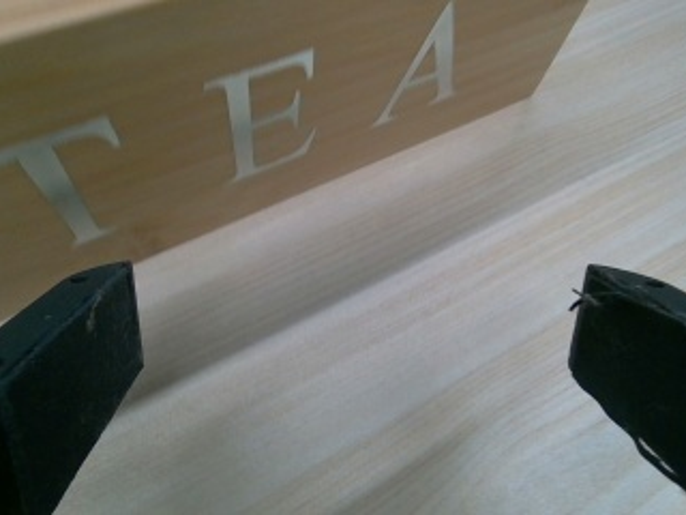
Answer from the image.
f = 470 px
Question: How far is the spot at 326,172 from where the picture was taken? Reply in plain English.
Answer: The depth at the spot at 326,172 is 15.1cm.

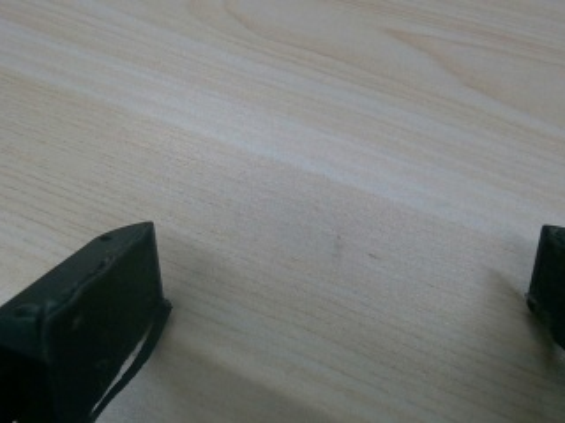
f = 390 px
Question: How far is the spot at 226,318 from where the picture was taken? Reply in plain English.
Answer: The depth at the spot at 226,318 is 9.9cm.

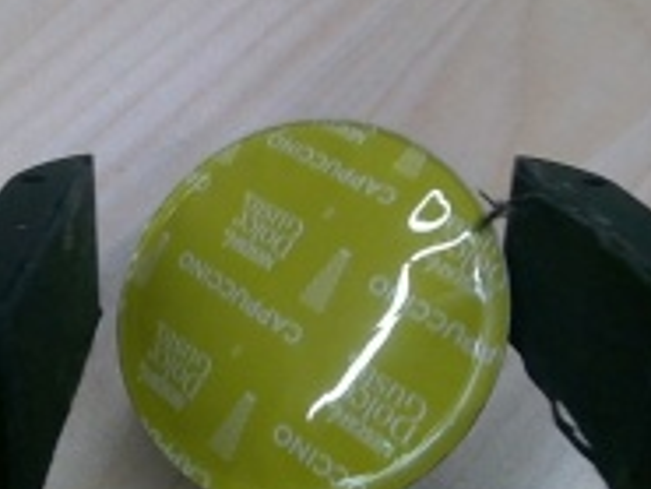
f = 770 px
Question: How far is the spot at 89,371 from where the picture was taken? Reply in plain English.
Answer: The depth at the spot at 89,371 is 12.3cm.

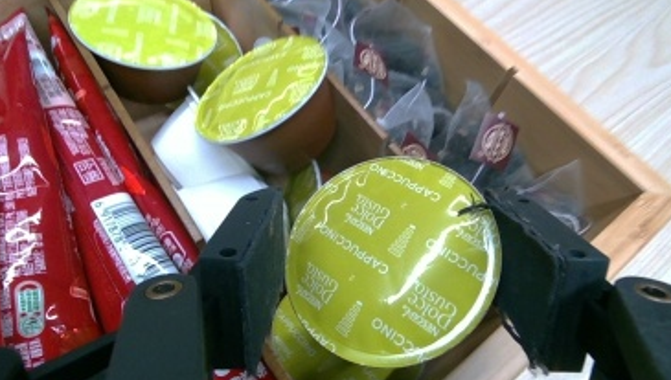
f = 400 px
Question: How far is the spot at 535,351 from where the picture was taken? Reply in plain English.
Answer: The depth at the spot at 535,351 is 7.5cm.

